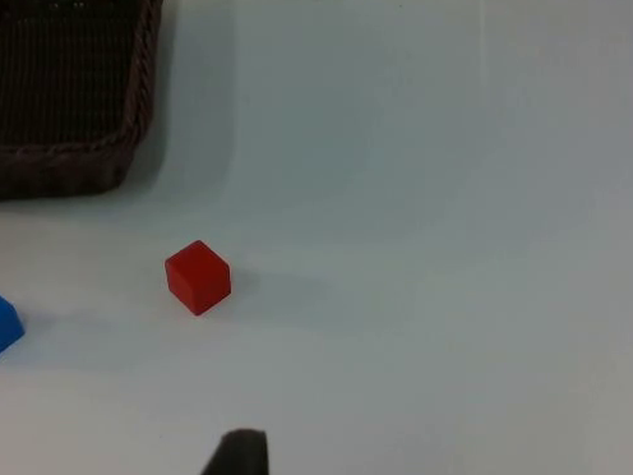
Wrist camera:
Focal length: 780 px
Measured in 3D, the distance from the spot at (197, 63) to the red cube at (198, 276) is 27 centimetres.
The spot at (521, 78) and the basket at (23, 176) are 40 centimetres apart.
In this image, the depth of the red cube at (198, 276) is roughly 47 centimetres.
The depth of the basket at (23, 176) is 52 centimetres.
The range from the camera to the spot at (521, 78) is 66 centimetres.
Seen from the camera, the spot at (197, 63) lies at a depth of 67 centimetres.
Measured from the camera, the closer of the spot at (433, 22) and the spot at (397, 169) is the spot at (397, 169).
